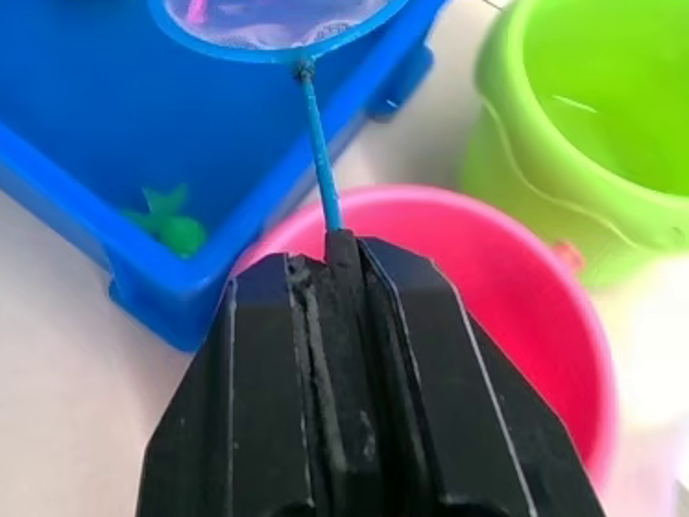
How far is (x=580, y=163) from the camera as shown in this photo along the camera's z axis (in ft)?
0.72

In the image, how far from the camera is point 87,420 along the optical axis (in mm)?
255

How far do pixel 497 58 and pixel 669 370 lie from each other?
5.78 inches

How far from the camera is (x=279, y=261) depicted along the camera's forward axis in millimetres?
85

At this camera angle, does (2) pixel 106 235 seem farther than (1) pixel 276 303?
Yes

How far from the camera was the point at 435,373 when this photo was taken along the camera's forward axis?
0.07 metres

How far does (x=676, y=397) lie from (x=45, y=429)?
9.35 inches

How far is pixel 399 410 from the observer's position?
0.07m

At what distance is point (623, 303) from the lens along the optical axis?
11.86 inches

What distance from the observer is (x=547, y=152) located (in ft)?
0.73

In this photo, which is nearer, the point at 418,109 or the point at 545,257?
the point at 545,257

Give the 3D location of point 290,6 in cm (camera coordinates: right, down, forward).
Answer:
(-1.5, -6.9, 19.1)

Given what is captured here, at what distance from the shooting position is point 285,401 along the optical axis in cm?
6.3

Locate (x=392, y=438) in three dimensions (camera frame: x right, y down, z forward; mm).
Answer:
(4, 16, 66)

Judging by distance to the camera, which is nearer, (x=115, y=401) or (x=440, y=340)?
(x=440, y=340)

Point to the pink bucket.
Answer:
(510, 307)

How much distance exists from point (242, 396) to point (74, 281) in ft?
0.75
